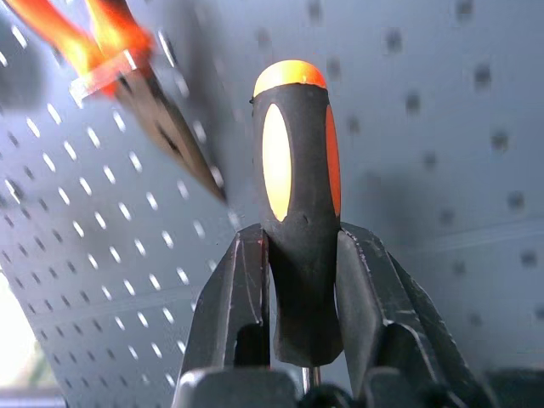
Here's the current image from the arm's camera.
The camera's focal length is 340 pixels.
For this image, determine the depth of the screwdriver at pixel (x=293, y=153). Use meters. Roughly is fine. 0.08 m
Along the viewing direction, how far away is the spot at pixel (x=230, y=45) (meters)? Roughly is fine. 0.15 m
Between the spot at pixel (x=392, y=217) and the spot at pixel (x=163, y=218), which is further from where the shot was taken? the spot at pixel (x=163, y=218)
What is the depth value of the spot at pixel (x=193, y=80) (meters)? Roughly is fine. 0.16 m
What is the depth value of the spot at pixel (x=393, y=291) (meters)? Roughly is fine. 0.07 m
